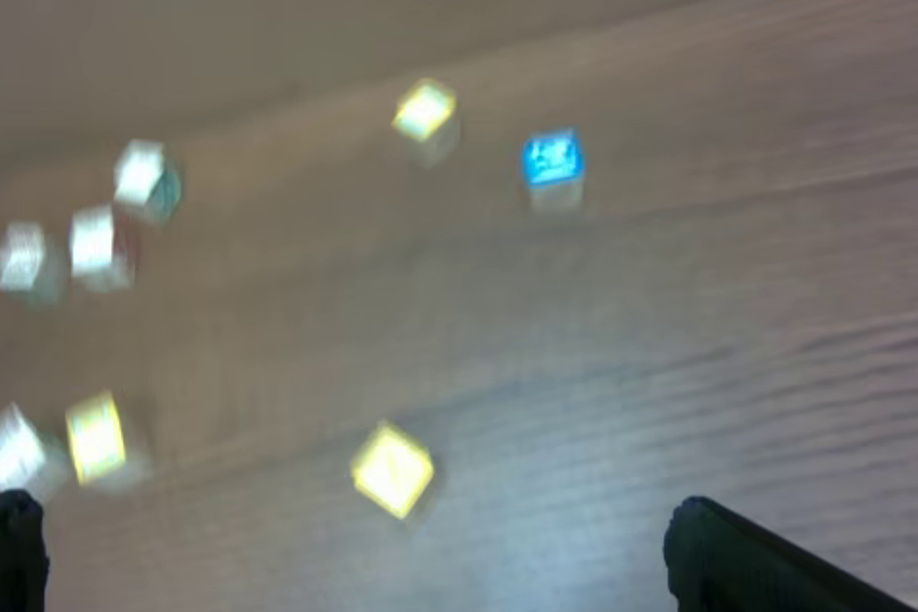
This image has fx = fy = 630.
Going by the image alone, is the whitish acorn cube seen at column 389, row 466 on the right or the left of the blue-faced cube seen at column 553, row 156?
left

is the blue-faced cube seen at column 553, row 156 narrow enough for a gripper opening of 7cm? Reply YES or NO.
YES

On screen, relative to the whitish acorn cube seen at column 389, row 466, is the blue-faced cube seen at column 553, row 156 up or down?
up

